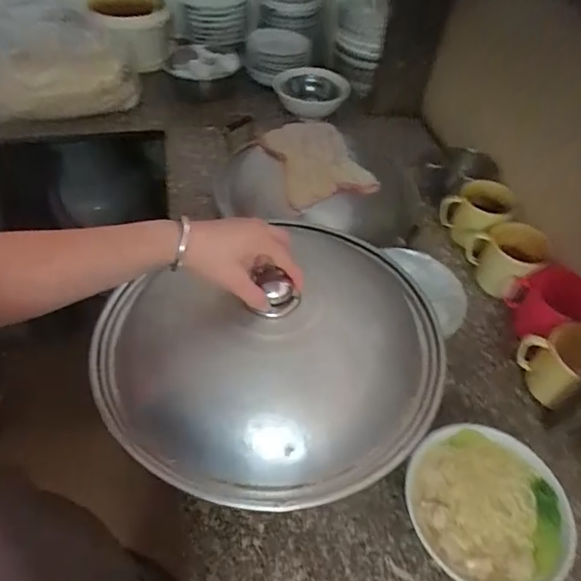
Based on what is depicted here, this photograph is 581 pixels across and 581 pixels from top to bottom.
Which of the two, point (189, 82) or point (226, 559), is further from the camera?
point (189, 82)

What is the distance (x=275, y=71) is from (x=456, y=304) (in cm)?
80.7

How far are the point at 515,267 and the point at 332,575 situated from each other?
1.757 feet

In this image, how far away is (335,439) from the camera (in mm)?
452

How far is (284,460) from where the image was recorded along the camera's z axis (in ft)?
1.427

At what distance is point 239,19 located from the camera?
1.339 m

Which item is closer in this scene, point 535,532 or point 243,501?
point 243,501

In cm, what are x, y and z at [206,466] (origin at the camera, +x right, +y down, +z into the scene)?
(-7.9, 16.5, 43.5)

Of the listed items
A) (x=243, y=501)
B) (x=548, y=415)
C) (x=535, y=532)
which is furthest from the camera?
(x=548, y=415)

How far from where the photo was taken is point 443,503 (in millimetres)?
529

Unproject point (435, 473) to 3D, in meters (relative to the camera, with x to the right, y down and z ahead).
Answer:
(0.172, 0.217, 0.548)

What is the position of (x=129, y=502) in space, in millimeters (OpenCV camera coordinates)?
(-195, 256, 559)

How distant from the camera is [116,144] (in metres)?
1.196

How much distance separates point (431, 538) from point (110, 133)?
1.091 metres

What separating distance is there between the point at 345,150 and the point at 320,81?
1.493 feet

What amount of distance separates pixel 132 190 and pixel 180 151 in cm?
23.2

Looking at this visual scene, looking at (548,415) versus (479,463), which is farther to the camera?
(548,415)

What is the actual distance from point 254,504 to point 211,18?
135.5 centimetres

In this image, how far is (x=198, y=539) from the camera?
543 mm

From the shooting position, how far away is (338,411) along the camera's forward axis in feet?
1.505

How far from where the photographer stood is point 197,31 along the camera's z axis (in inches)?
60.96

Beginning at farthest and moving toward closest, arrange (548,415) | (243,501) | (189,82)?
(189,82) > (548,415) > (243,501)

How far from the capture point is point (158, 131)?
1.164 metres
